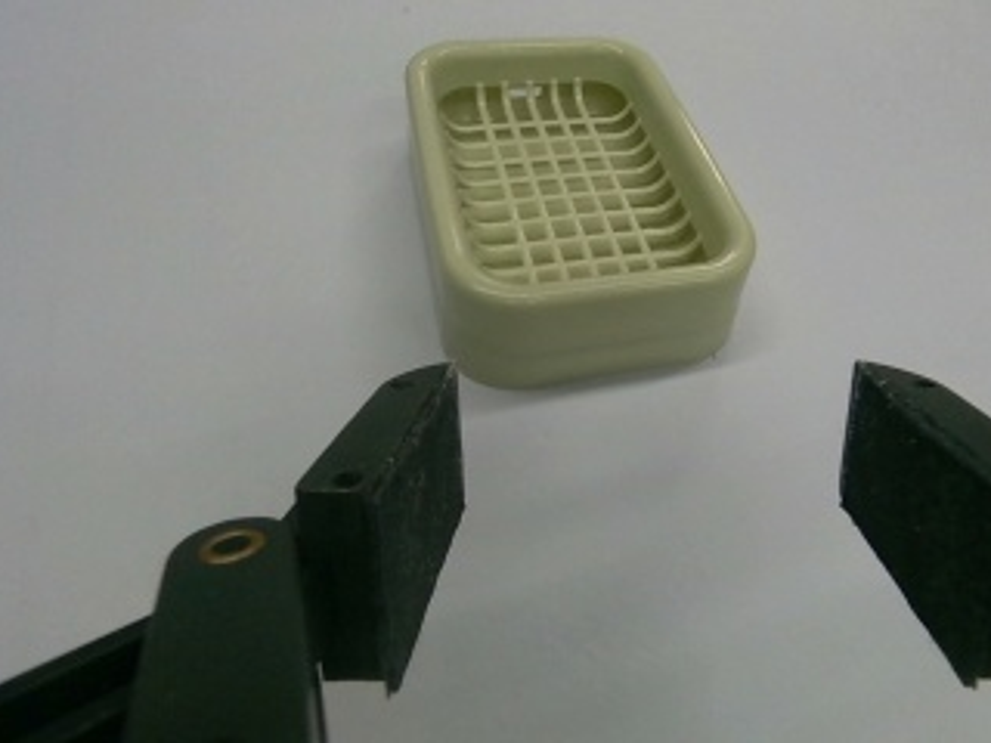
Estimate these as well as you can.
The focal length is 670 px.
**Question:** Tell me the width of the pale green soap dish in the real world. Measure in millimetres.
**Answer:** The breadth of the pale green soap dish is about 85 millimetres.

